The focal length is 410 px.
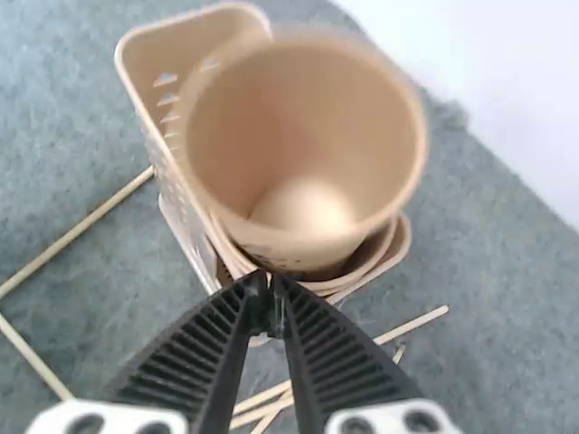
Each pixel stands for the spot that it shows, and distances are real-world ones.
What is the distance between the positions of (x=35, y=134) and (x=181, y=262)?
174 mm

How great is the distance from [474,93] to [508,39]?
60 millimetres

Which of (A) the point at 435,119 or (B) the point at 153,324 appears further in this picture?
(A) the point at 435,119

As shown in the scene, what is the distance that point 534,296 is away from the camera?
367mm

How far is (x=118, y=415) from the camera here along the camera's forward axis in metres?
0.074

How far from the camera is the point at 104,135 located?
37.1 cm

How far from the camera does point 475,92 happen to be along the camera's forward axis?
0.387 m

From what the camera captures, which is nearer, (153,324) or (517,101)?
(153,324)

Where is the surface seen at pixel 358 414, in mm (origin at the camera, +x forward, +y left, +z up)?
(76, -14, -37)

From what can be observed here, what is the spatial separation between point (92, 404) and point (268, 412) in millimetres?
243

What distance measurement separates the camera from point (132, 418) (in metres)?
0.075

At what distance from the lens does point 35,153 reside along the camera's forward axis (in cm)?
35.4

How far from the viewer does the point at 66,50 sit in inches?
15.60

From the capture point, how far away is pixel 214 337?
0.103 meters

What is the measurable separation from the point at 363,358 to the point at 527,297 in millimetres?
339

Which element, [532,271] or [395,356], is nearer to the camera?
[395,356]

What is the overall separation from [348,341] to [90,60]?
1.317 ft

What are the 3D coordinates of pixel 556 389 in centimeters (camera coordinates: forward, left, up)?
(33.5, -22.2, -14.5)

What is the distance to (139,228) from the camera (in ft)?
1.124

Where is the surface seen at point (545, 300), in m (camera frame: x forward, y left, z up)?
(0.367, -0.232, -0.078)

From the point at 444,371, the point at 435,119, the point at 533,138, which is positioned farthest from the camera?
the point at 435,119

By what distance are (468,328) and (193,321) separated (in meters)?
0.306

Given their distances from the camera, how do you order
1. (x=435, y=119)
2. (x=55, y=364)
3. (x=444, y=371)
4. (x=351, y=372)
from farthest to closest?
1. (x=435, y=119)
2. (x=444, y=371)
3. (x=55, y=364)
4. (x=351, y=372)
